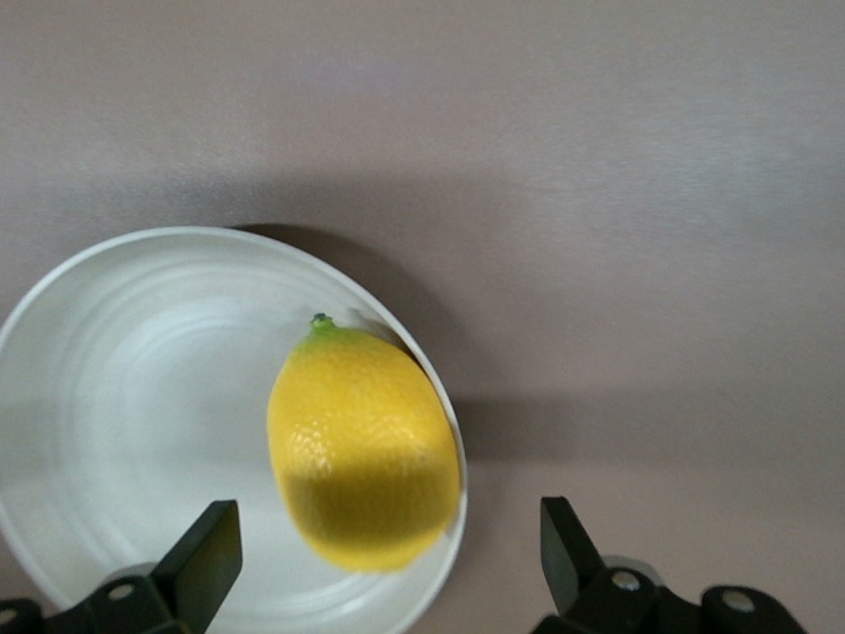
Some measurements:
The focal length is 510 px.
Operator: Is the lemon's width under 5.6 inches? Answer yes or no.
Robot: yes
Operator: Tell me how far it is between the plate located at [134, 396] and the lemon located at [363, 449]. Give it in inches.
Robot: approx 4.9 inches
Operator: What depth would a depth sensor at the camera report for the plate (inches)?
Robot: That's 8.6 inches.
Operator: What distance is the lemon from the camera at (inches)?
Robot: I'd say 6.2 inches.
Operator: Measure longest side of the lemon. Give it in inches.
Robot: That's around 3.7 inches.
